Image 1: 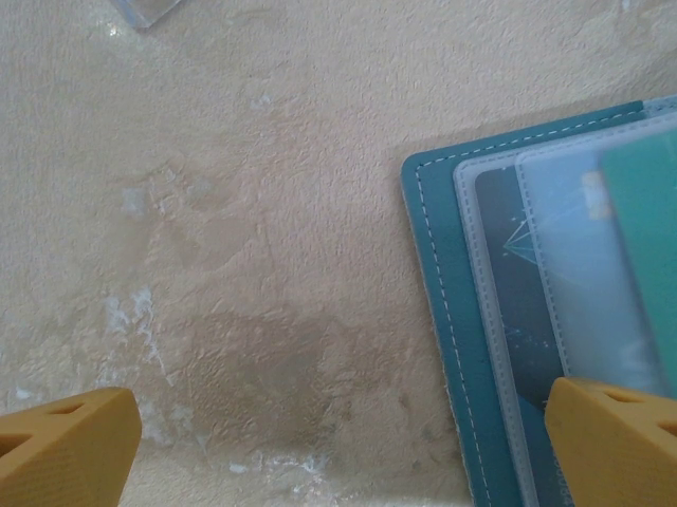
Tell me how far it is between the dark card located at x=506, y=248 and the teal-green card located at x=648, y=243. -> 30 millimetres
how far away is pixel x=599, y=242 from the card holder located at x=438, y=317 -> 40 millimetres
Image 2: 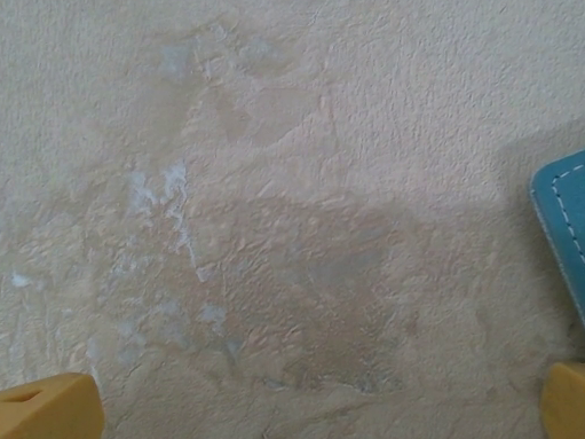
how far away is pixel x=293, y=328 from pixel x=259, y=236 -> 22 millimetres
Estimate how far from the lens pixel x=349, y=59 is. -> 101 millimetres
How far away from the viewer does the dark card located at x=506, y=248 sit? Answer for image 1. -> 96 millimetres
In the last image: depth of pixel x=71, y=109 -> 109 millimetres
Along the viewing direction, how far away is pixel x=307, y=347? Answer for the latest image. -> 99 millimetres
